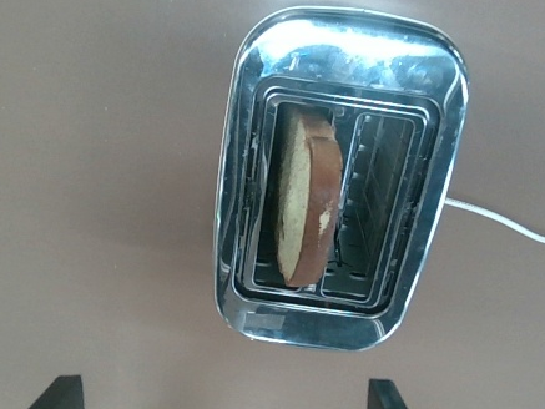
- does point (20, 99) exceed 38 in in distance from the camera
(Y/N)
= N.
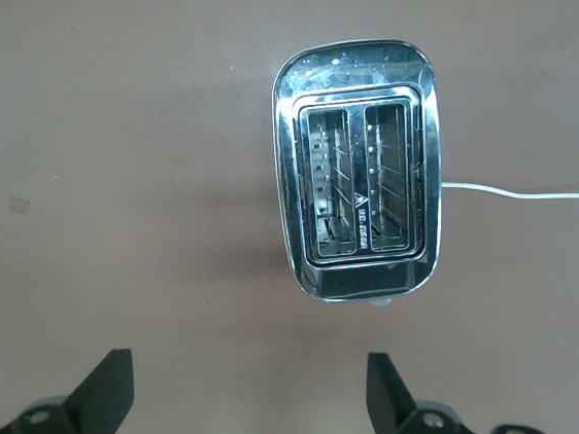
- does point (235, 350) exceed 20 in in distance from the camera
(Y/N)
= Y.
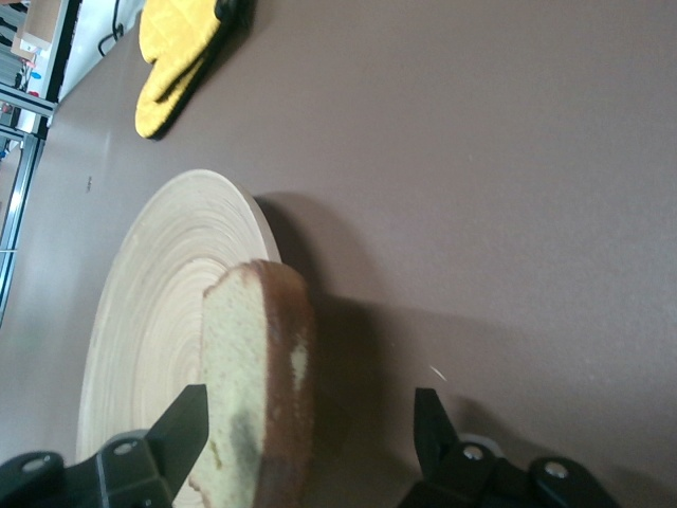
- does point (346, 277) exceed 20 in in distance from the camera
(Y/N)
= N.
